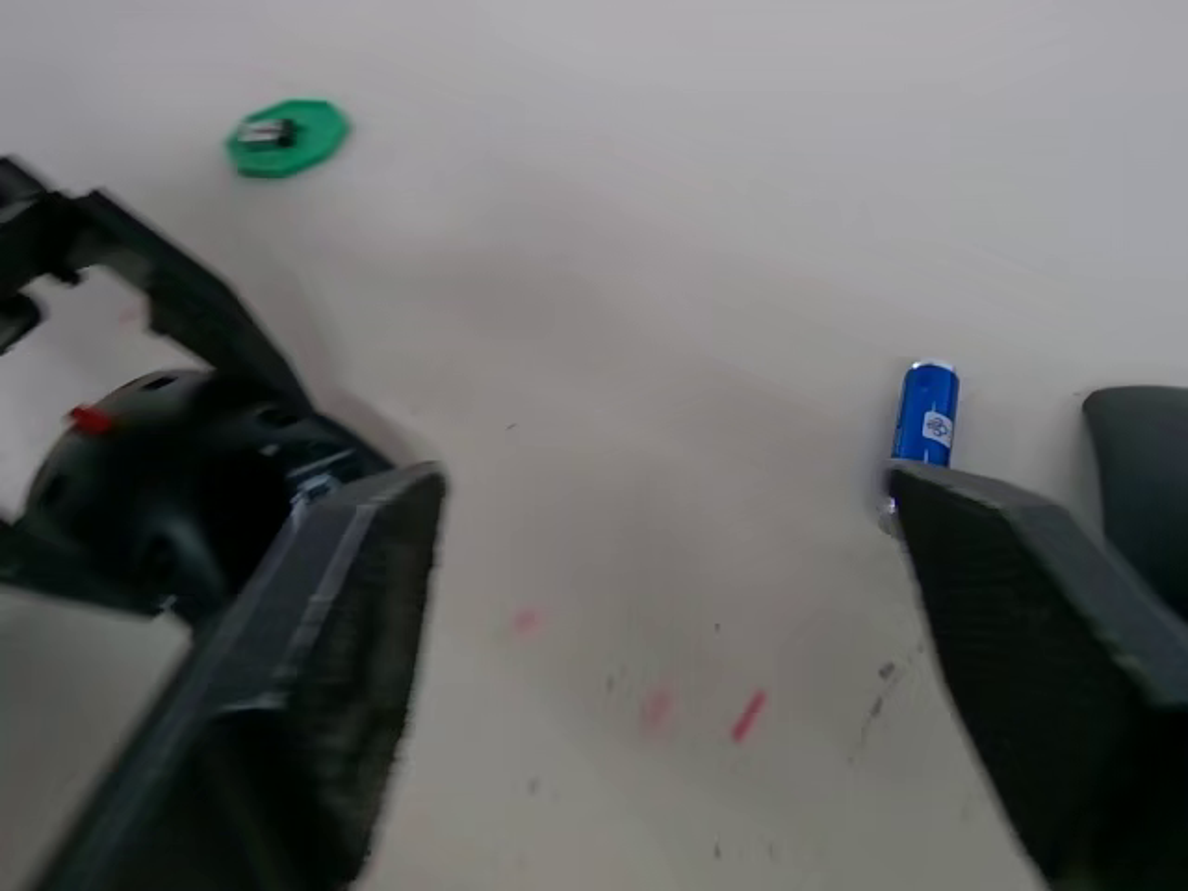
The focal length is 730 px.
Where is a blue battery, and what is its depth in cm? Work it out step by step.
Position in the image: (925, 426)
Endpoints: (901, 407), (954, 415)
Span in pixels = √((954 - 901)² + (415 - 407)²) = 54 px
Actual span ≈ 1.3 cm
Depth = focal length · actual span / span in pixels = 730 · 1.3 / 54 = 17.6 cm
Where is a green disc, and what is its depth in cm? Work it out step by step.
Position in the image: (286, 138)
Endpoints: (232, 159), (343, 116)
Span in pixels = √((343 - 232)² + (159 - 116)²) = 119 px
Actual span ≈ 4.6 cm
Depth = focal length · actual span / span in pixels = 730 · 4.6 / 119 = 28.2 cm
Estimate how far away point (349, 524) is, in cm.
7.2
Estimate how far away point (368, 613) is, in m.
0.068
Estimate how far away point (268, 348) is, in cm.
19.1
